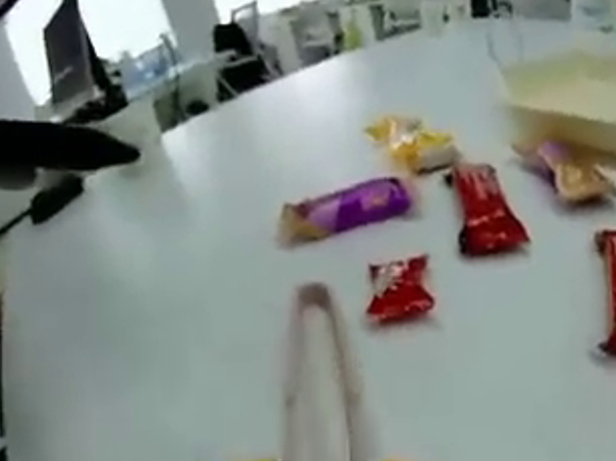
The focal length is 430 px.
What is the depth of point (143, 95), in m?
1.775
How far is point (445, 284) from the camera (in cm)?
20.0
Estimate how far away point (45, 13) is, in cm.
294.2
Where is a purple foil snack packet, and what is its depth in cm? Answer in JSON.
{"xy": [373, 200], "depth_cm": 25.7}
